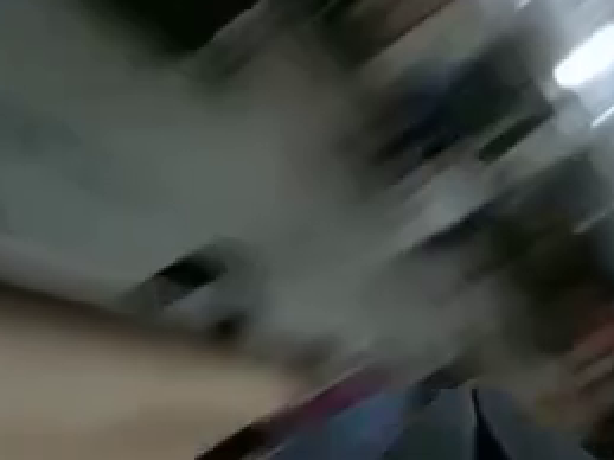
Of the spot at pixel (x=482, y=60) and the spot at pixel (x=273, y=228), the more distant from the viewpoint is the spot at pixel (x=482, y=60).
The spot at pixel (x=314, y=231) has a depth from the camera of 3.48 m.
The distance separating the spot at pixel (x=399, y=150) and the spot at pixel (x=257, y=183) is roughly 0.82 m.
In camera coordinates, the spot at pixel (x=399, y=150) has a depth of 3.86 m.
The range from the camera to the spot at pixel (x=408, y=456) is 0.08 m.
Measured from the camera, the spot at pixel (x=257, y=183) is 3.45 m away.
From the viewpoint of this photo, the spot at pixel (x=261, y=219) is 3.26 m away.
